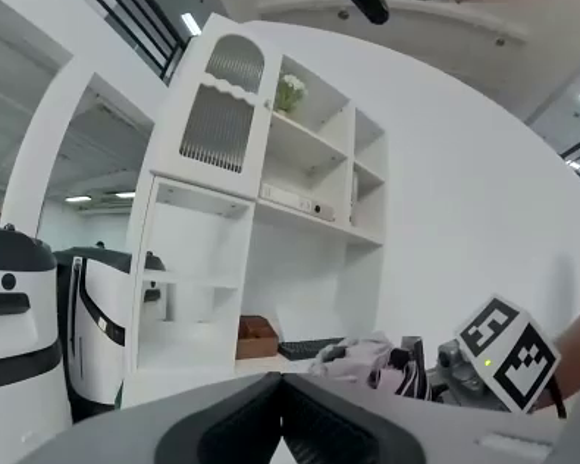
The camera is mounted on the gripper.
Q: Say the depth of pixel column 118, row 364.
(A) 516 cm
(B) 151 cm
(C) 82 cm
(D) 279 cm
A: C
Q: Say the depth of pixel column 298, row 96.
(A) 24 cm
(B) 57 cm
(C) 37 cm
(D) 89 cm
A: D
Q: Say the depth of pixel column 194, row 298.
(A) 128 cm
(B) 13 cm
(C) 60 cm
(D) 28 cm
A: A
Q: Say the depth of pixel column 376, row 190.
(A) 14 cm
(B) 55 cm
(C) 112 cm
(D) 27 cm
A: C
